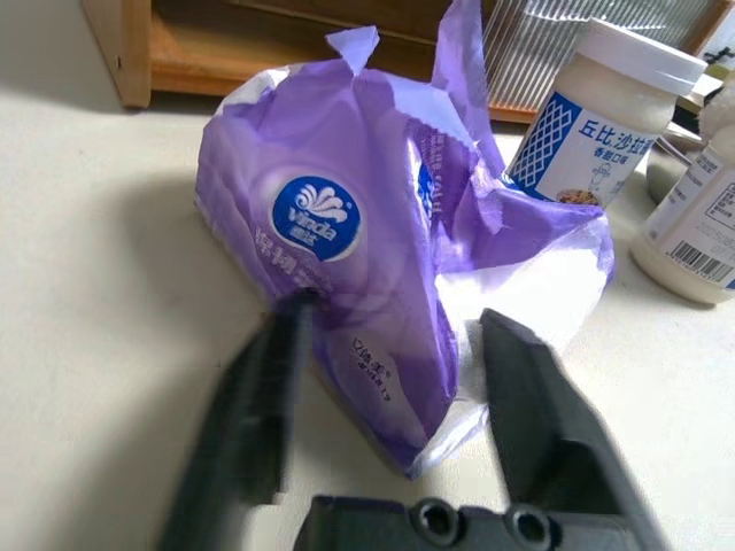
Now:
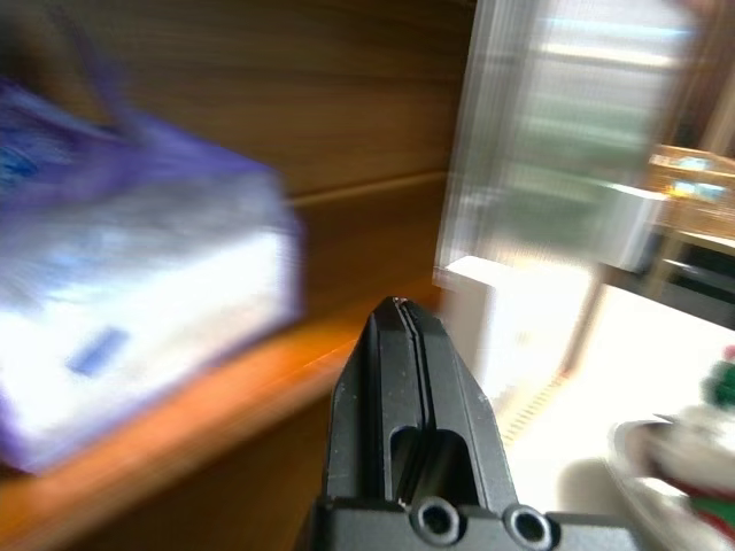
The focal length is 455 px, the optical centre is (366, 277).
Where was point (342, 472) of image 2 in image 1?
on the gripper
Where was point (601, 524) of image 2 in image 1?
on the gripper
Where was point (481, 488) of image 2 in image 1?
on the gripper
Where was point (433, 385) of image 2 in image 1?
on the gripper
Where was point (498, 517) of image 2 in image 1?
on the gripper
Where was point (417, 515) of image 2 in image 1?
on the gripper
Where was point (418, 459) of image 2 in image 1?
on the gripper
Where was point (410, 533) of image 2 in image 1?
on the gripper
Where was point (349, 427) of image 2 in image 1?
on the gripper
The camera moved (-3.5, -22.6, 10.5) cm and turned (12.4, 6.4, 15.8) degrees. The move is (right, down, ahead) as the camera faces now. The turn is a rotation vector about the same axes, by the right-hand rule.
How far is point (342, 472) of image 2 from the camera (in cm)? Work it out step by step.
Match in image 1: it moves with the camera, so can't triangulate
Estimated depth: about 6.3 cm
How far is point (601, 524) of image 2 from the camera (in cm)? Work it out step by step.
Match in image 1: it moves with the camera, so can't triangulate
Estimated depth: about 6.2 cm
